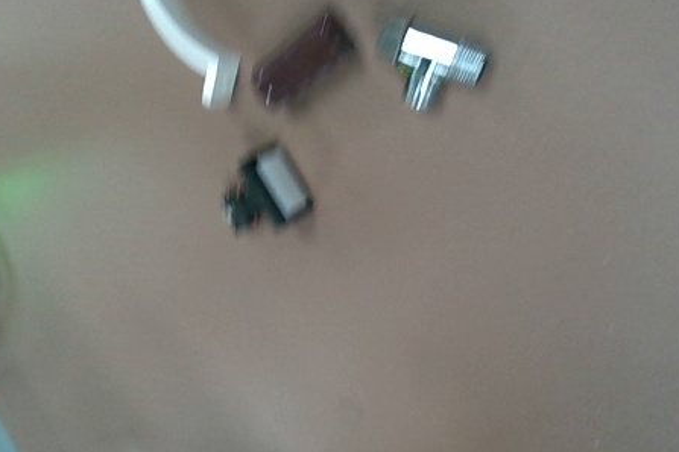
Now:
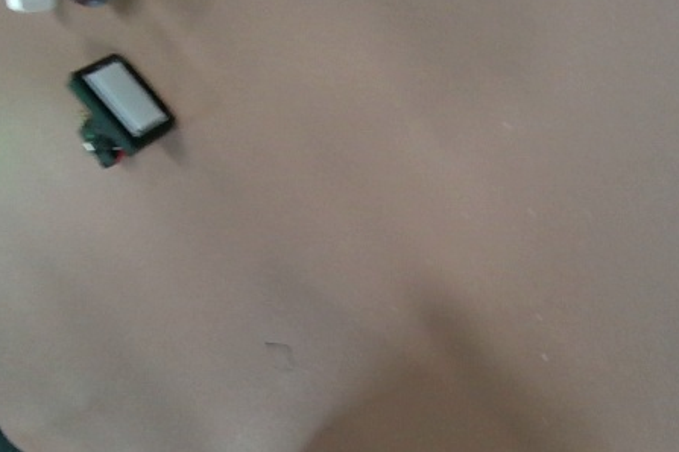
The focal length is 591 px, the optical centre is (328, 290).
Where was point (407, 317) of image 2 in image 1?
[481, 396]
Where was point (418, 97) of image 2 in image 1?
[536, 229]
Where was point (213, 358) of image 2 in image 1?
[281, 408]
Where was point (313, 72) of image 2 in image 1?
[452, 194]
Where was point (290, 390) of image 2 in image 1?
[351, 445]
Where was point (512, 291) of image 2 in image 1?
[579, 387]
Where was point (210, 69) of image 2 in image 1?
[360, 174]
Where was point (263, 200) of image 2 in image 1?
[376, 283]
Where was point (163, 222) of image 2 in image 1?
[271, 285]
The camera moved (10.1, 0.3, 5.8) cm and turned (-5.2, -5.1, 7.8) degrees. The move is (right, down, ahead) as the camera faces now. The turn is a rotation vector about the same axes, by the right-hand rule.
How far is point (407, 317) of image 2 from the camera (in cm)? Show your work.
In image 1: (481, 396)
Lens distortion: small
With the camera's turn undone = (481, 396) rotated by (5.2, 5.1, -7.8) degrees = (546, 318)
Disparity in x = 546 - 407 = 139 px
Pixels from centre = 546 - 328 = 218 px
Depth = (focal length * move right - pixels from centre * move ahead) / disparity = (591 * 10.1 - 218 * 5.8) / 139 = (5969.1 - 1264.4) / 139 = 4704.7 / 139 = 33.8 cm
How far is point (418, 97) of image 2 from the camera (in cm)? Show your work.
In image 1: (536, 229)
Lens distortion: small
With the camera's turn undone = (536, 229) rotated by (5.2, 5.1, -7.8) degrees = (586, 138)
Disparity in x = 586 - 418 = 168 px
Pixels from centre = 586 - 328 = 258 px
Depth = (focal length * move right - pixels from centre * move ahead) / disparity = (591 * 10.1 - 258 * 5.8) / 168 = (5969.1 - 1496.4) / 168 = 4472.7 / 168 = 26.6 cm
